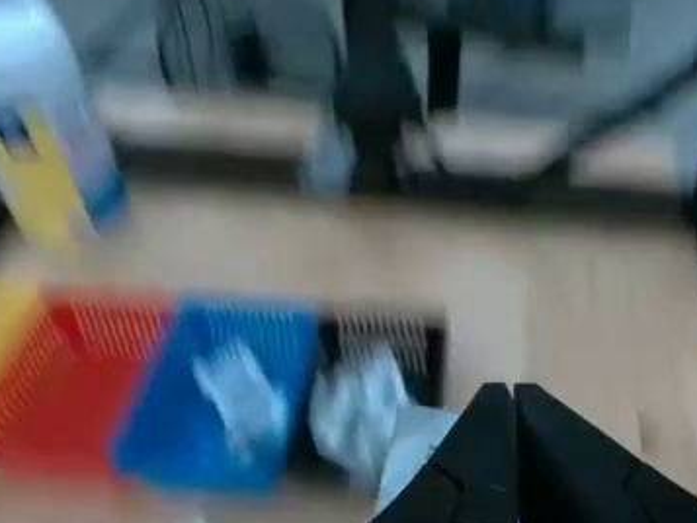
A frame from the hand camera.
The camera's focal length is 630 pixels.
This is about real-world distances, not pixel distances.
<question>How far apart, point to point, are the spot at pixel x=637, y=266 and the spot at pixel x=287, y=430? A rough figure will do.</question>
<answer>40 cm</answer>
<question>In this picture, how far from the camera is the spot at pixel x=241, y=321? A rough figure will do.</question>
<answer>54 cm</answer>
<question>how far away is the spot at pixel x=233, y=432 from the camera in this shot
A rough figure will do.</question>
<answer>50 cm</answer>
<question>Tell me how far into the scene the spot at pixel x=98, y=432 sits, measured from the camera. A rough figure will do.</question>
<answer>53 cm</answer>
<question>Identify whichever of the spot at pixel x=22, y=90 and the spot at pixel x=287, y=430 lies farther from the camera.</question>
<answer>the spot at pixel x=22, y=90</answer>
